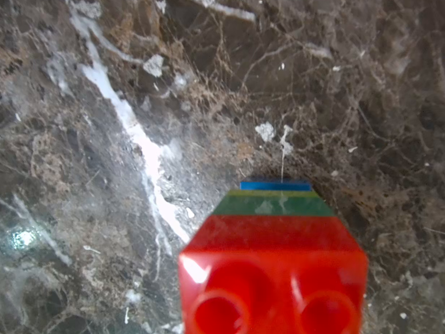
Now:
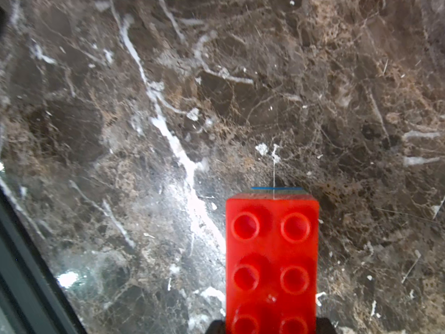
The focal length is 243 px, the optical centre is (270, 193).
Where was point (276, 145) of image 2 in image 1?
[288, 127]
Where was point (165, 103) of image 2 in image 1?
[104, 42]
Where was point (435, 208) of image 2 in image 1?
out of view
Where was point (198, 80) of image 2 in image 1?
[161, 5]
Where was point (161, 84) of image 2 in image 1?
[96, 7]
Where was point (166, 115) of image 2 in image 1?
[107, 62]
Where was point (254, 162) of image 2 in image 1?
[252, 152]
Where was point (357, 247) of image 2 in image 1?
[391, 278]
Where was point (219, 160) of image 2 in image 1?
[197, 144]
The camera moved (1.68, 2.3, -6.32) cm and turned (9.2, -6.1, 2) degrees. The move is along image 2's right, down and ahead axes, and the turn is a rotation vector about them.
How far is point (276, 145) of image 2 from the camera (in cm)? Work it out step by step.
Match in image 1: (288, 127)
Lens distortion: small
With the camera's turn undone = (288, 127) rotated by (-9.2, 6.1, -2) degrees = (312, 166)
Disparity in x = 312 - 276 = 36 px
Pixels from centre = 312 - 270 = 42 px
Depth = (focal length · move right - pixels from centre · move ahead) / disparity = (243 · 1.68 - 42 · (-6.32)) / 36 = (408.24 - (-265.44)) / 36 = 673.68 / 36 = 18.7 cm
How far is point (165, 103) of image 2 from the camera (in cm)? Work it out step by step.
Match in image 1: (104, 42)
Lens distortion: small, but non-square pixels can throw off triangulation
Depth ≈ 20.2 cm
